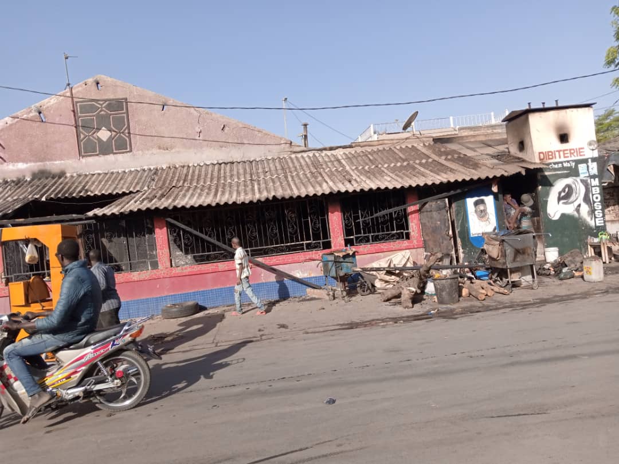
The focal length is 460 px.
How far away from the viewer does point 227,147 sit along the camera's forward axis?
1592 cm

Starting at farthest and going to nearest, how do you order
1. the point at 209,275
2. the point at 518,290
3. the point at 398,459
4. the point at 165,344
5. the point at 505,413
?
1. the point at 209,275
2. the point at 518,290
3. the point at 165,344
4. the point at 505,413
5. the point at 398,459

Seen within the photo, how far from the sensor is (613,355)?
5273 millimetres

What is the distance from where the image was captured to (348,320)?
898 centimetres

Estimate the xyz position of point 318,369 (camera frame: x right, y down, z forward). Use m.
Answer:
(0.12, 1.74, 5.85)

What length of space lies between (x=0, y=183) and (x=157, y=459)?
45.1 ft

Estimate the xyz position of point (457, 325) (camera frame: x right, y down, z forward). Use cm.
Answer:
(243, 154, 761)

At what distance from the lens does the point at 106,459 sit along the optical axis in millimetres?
3846

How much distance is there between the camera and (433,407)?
4254 millimetres

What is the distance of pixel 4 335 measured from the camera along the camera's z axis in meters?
5.05

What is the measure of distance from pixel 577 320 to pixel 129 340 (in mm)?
6412

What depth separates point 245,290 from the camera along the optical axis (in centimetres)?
1038

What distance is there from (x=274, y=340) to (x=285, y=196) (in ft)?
15.0

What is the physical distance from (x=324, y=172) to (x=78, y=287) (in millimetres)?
9297

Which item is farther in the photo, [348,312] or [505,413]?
[348,312]

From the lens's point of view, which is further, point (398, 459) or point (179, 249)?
point (179, 249)

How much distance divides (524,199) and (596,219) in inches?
78.0

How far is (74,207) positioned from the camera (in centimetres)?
1301

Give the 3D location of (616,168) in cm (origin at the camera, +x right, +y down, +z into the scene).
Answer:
(986, -203, 1486)

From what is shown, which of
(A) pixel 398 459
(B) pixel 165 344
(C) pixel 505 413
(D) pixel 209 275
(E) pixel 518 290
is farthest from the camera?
(D) pixel 209 275

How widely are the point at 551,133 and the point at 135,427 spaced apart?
13.1 metres

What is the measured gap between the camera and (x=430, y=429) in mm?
3805

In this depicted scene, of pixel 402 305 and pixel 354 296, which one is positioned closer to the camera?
pixel 402 305
